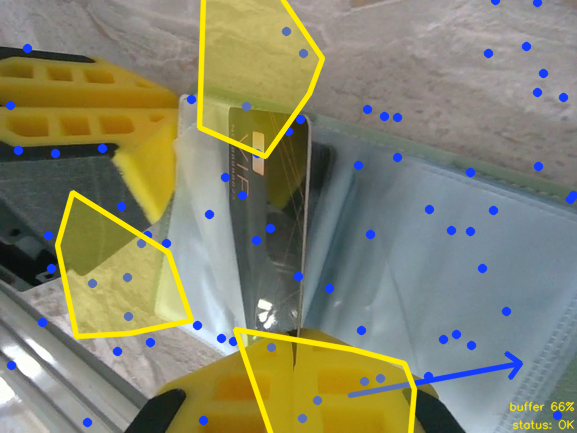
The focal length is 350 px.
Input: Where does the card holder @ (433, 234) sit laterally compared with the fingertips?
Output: right 41 millimetres
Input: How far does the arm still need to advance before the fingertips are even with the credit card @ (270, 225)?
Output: 30 millimetres
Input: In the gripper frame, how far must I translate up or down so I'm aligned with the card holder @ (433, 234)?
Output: up 23 millimetres
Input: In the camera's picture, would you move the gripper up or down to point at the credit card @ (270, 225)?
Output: up
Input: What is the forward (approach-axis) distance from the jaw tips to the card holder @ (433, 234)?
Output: 21 millimetres
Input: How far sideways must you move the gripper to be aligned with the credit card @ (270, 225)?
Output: left 7 millimetres
